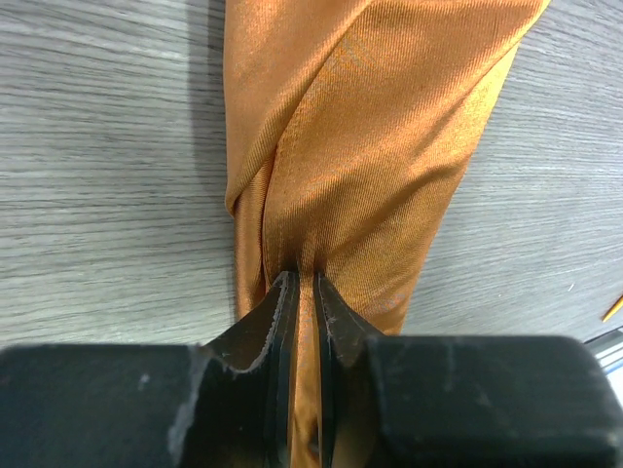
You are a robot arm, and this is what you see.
the spot at (227, 169) depth estimate:
12.1 centimetres
the spot at (505, 389) depth estimate:
3.1 centimetres
the spot at (354, 110) depth estimate:
13.4 centimetres
the spot at (528, 106) depth estimate:
18.2 centimetres
the spot at (563, 28) depth estimate:
16.8 centimetres
the spot at (430, 185) depth estimate:
16.3 centimetres
camera range to the spot at (508, 124):
18.1 centimetres
